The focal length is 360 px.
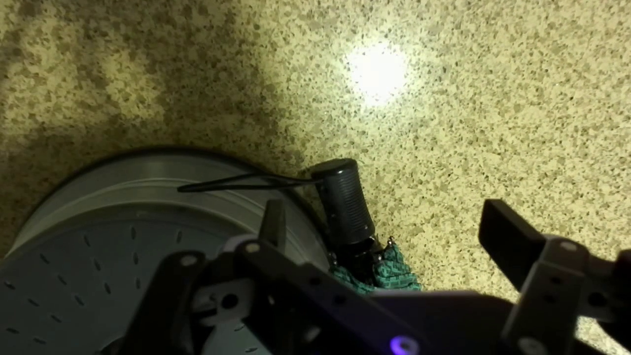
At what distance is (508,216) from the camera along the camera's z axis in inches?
5.51

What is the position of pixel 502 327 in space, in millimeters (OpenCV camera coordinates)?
(43, 34, 84)

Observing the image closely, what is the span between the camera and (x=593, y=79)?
0.992 feet

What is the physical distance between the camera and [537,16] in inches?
11.31

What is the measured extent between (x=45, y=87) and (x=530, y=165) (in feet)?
1.253

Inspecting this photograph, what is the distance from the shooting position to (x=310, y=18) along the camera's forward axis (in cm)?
26.8

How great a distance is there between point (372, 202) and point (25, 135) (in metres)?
0.263

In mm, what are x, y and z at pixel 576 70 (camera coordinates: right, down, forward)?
(214, -89, 299)

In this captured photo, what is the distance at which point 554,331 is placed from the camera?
0.073m

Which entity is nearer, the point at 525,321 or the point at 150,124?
the point at 525,321

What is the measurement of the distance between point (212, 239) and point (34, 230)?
109 millimetres

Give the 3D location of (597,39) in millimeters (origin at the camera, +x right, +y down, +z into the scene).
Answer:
(229, -114, 297)

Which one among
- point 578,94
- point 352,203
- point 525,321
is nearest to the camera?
point 525,321

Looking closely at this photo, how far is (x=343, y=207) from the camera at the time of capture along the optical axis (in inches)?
10.07

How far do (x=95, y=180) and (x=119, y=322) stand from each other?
9.7 centimetres

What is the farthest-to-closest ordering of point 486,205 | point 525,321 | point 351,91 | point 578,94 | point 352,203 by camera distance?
point 578,94 → point 351,91 → point 352,203 → point 486,205 → point 525,321

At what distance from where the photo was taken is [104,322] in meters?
0.207

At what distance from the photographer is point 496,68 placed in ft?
0.955

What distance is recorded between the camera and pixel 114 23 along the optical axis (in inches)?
9.98

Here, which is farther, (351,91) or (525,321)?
(351,91)

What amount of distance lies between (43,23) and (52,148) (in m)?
0.086

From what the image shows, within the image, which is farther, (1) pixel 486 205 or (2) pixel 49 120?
(2) pixel 49 120

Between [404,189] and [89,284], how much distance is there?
8.98 inches
